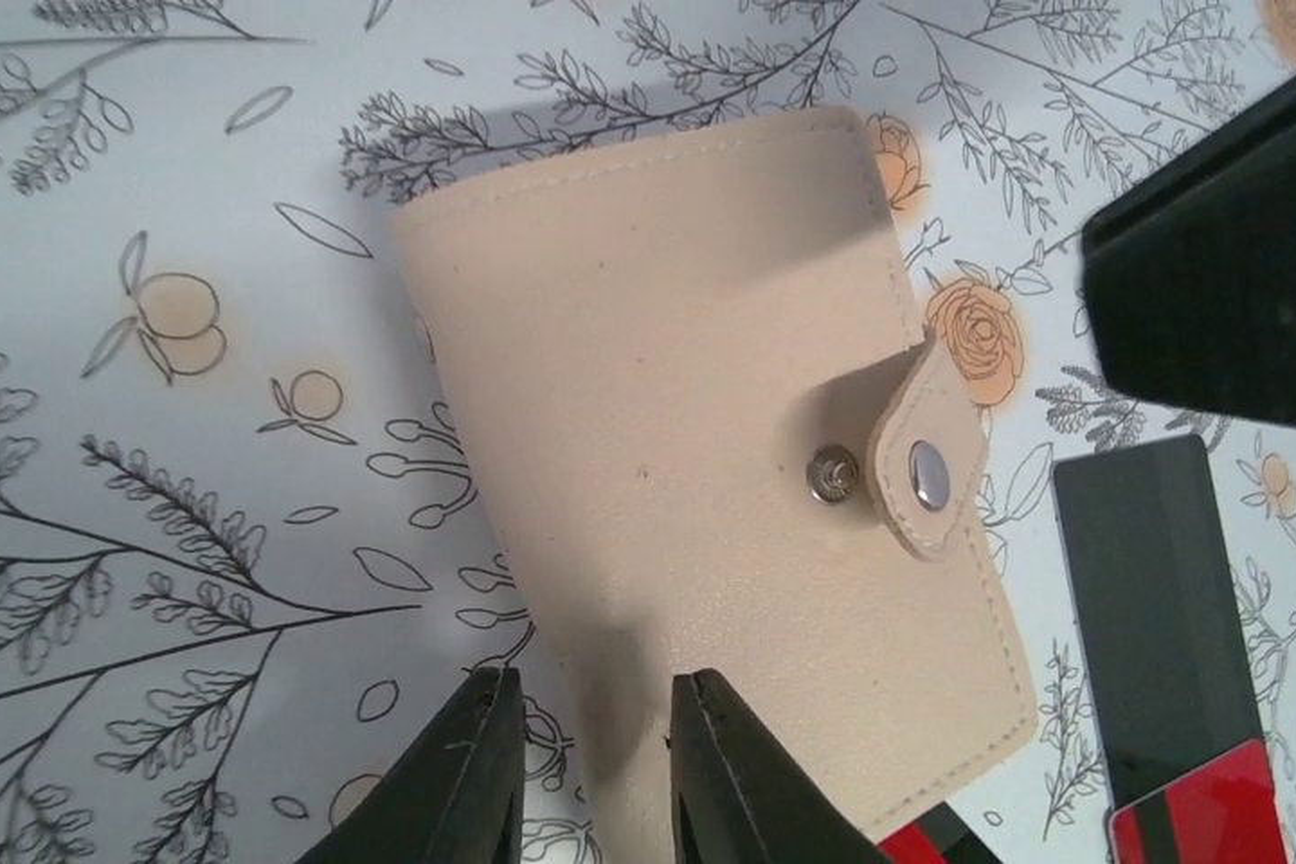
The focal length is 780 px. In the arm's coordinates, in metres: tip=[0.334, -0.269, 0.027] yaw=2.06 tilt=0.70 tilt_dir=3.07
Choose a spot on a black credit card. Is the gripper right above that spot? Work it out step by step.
Black credit card: at (1163, 639)
Where the gripper would land: (593, 707)
Gap right in the picture ~ 0.143 m
Gap up in the picture ~ -0.002 m
Picture right, in the arm's axes = (cos(yaw), sin(yaw)) = (cos(2.06), sin(2.06)) = (-0.470, 0.883)
Picture up, in the arm's axes = (-sin(yaw), cos(yaw)) = (-0.883, -0.470)
Move = gap right * picture right + gap up * picture up = 0.143 * (-0.470, 0.883) + (-0.002) * (-0.883, -0.470) = (-0.065, 0.127) m
Target = tip + move = (0.334, -0.269) + (-0.065, 0.127) = (0.269, -0.142) m
Length of the move = sqrt((-0.065)**2 + 0.127**2) = 0.143 m
Lined up (within 0.02 m)? 0.143 >= 0.02, so no
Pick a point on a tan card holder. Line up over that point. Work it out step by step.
Tan card holder: at (659, 288)
Where the gripper would land: (593, 707)
Gap right in the picture ~ 0.008 m
Gap up in the picture ~ 0.053 m
Picture right, in the arm's axes = (cos(yaw), sin(yaw)) = (cos(2.06), sin(2.06)) = (-0.470, 0.883)
Picture up, in the arm's axes = (-sin(yaw), cos(yaw)) = (-0.883, -0.470)
Move = gap right * picture right + gap up * picture up = 0.008 * (-0.470, 0.883) + 0.053 * (-0.883, -0.470) = (-0.051, -0.018) m
Target = tip + move = (0.334, -0.269) + (-0.051, -0.018) = (0.283, -0.287) m
Length of the move = sqrt((-0.051)**2 + (-0.018)**2) = 0.054 m
Lined up before moving (within 0.02 m)? 0.054 >= 0.02, so no
